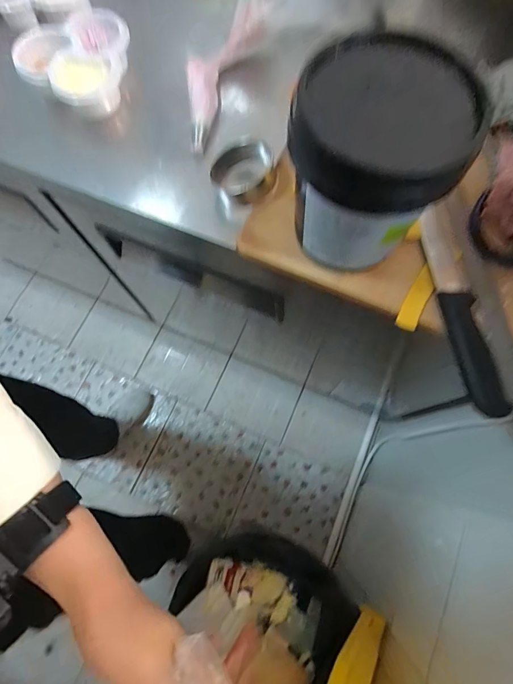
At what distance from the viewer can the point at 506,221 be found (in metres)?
0.381

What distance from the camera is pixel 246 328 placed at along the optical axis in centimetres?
113.8

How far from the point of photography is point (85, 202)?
1.593 feet

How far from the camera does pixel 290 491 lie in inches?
41.58

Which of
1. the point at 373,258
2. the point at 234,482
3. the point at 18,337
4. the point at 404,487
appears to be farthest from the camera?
the point at 18,337

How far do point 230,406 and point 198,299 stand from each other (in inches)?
13.46

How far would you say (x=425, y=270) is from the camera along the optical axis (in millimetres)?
385

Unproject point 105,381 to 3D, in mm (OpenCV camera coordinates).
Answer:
(-474, 126, 1168)

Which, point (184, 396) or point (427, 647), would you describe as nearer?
point (427, 647)

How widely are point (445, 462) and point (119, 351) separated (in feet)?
3.104

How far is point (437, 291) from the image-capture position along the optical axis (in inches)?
14.85

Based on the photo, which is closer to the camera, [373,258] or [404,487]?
[373,258]

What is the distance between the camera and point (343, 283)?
1.283 ft

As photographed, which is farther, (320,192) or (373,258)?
(373,258)

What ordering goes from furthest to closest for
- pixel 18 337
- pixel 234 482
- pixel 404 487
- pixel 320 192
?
pixel 18 337, pixel 234 482, pixel 404 487, pixel 320 192

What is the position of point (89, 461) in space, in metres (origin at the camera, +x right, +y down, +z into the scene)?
(-0.494, 0.356, 1.100)

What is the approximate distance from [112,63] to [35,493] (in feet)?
1.616

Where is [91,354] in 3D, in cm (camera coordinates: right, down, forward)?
(-52.7, 3.9, 118.2)

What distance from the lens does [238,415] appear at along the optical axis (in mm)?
1120

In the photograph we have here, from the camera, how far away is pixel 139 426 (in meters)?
1.129

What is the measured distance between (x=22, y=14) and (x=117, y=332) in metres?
0.803

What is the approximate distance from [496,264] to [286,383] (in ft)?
2.512

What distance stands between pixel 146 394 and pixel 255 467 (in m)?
0.397
